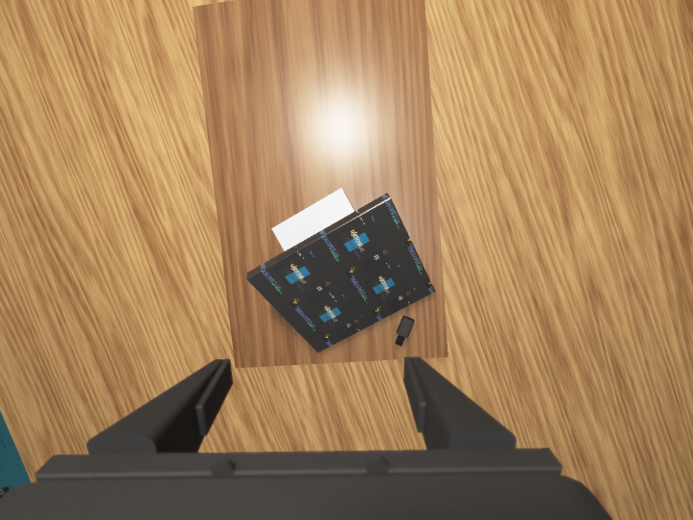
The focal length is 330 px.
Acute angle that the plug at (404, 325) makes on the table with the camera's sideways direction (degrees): 69
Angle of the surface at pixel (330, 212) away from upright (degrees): 90
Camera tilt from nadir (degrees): 7
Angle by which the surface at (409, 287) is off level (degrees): 34
